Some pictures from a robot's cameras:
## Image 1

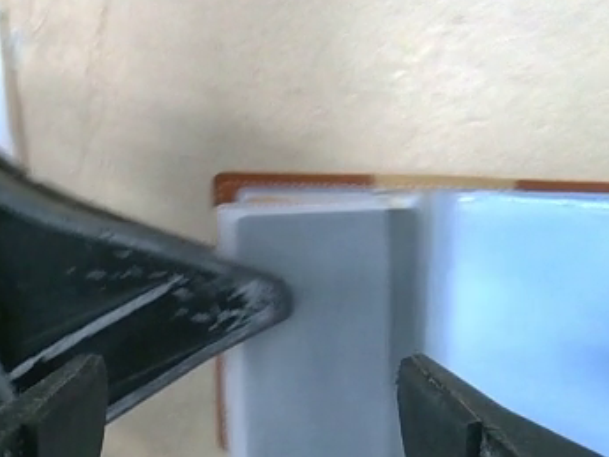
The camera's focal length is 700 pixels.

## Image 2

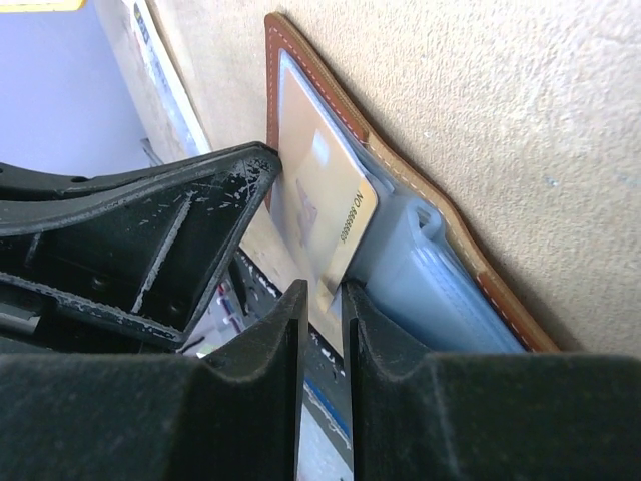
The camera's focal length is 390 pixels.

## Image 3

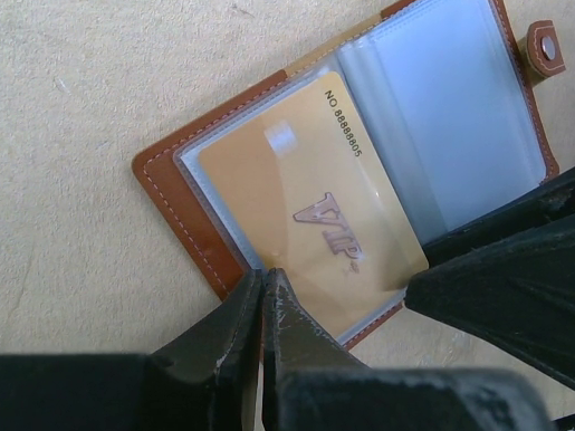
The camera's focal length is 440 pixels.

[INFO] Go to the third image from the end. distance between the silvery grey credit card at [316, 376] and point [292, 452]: 30 mm
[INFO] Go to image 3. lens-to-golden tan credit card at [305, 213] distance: 150 mm
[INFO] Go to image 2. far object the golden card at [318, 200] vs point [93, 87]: point [93, 87]
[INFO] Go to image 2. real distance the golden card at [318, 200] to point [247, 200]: 33 mm
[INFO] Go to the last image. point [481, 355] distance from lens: 202 mm
